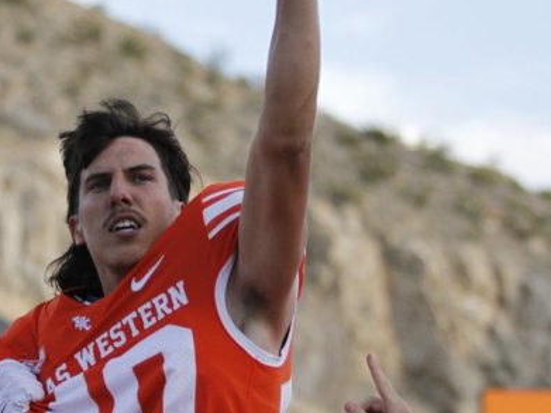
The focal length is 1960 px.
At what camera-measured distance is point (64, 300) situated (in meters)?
5.94

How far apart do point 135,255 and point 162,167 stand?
36cm

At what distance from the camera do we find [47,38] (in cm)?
5259

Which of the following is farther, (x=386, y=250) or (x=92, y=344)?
(x=386, y=250)

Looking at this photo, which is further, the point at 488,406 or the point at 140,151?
the point at 488,406

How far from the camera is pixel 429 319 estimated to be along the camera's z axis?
45598 millimetres

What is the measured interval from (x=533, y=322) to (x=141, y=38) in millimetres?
15451

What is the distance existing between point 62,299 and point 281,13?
1.38 m

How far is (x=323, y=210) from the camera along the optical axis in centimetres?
4637

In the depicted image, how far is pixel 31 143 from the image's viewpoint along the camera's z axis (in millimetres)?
44969

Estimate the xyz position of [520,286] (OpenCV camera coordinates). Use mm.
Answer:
(5861, 1924, 47430)

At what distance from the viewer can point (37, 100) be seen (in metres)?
47.0

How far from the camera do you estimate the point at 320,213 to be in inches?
1816

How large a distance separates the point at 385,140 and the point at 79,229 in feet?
162

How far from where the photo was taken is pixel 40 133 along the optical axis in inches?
1783

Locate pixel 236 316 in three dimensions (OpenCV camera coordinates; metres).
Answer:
(-0.11, 0.30, 5.29)

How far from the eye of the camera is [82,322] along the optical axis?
5616 millimetres

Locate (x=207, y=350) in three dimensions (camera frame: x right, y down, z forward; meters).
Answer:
(-0.18, 0.38, 5.22)

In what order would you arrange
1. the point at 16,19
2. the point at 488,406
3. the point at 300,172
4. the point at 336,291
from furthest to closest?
the point at 16,19 → the point at 336,291 → the point at 488,406 → the point at 300,172

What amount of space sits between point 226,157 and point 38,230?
680cm

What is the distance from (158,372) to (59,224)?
38.2 meters

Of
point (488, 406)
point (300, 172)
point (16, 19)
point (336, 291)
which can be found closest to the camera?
point (300, 172)

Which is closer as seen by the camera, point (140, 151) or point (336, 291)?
point (140, 151)
